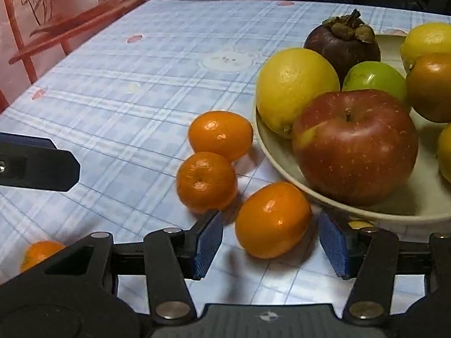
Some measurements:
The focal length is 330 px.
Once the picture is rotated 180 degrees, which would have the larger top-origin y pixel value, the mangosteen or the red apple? the mangosteen
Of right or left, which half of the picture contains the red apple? right
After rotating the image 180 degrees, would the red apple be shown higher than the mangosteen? yes
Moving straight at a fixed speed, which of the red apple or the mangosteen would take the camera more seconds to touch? the mangosteen
